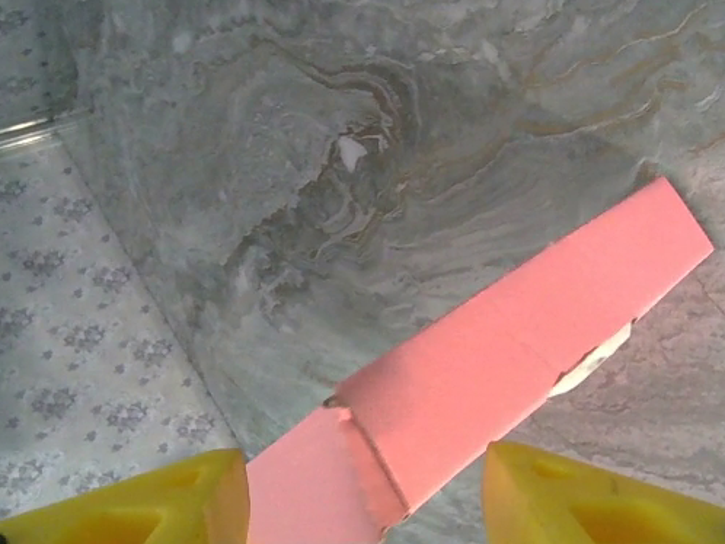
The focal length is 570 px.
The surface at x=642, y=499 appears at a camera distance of 7.2 centimeters.
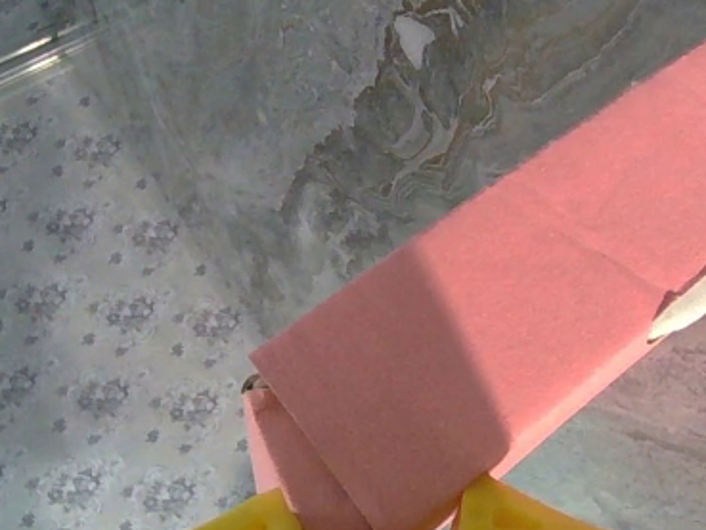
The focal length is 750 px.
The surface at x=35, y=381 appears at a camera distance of 73.2 centimeters.
